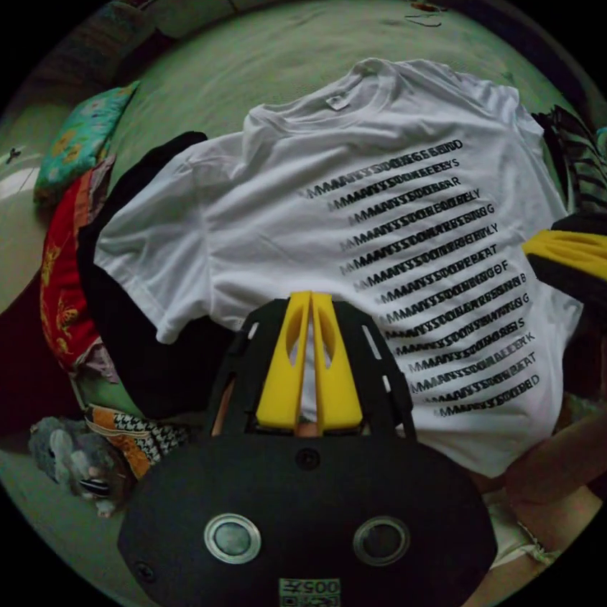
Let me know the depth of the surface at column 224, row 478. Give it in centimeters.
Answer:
I'd estimate 4.0 centimeters.
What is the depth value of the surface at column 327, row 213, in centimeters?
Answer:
Somewhere near 24.6 centimeters.
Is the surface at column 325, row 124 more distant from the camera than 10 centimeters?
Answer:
yes
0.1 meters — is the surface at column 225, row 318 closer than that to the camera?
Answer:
no
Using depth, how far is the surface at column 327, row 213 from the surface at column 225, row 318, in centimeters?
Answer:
approx 18.2 centimeters
